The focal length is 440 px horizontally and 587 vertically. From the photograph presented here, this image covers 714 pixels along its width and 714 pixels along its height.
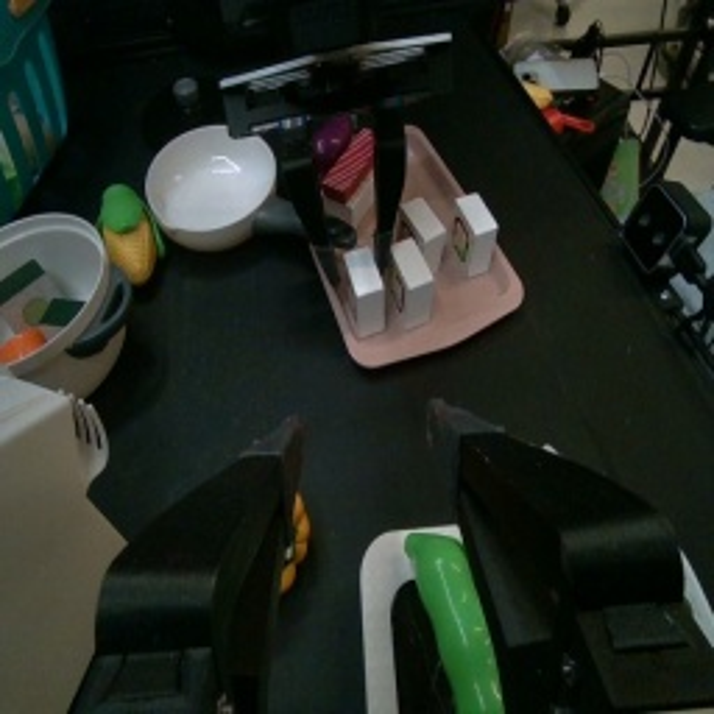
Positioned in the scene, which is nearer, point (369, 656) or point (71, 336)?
point (369, 656)

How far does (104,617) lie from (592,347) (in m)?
0.328

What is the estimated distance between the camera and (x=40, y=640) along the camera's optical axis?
0.186 meters

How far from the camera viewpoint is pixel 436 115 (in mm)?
456

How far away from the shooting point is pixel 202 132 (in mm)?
394

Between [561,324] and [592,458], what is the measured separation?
84 millimetres

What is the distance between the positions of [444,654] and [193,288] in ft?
0.884

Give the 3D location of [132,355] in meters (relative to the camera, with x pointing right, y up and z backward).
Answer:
(-0.163, 0.003, -0.315)

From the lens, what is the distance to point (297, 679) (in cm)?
22.1

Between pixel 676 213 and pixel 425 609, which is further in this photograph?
pixel 676 213

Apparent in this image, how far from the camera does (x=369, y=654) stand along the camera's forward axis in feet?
0.641

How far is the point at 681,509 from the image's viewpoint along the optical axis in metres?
0.261

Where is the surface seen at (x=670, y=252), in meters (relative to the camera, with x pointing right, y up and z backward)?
(0.235, 0.061, -0.325)

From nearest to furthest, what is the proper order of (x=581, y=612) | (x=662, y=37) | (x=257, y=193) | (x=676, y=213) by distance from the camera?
(x=581, y=612)
(x=676, y=213)
(x=257, y=193)
(x=662, y=37)

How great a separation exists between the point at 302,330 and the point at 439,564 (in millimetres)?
176

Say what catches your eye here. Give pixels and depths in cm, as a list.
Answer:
- green pepper [447, 617]: 17.9 cm
- white plate [377, 578]: 21.2 cm
- white bowl [210, 182]: 39.4 cm

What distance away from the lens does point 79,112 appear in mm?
465

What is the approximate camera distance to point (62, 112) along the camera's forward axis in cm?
43.5
